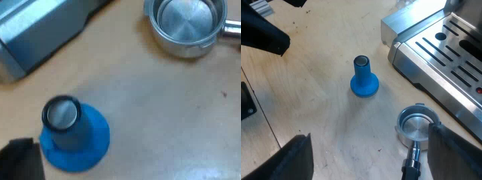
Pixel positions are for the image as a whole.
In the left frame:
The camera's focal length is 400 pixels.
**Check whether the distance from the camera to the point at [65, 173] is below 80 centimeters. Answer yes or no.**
Yes.

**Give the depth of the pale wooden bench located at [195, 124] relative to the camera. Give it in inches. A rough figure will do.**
12 inches.

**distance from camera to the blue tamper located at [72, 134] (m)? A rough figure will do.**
0.25 meters.

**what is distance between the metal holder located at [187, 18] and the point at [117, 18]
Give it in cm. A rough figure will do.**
6 centimeters.

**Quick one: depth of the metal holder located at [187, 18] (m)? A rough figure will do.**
0.32 meters.

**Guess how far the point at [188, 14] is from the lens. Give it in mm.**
323 millimeters.

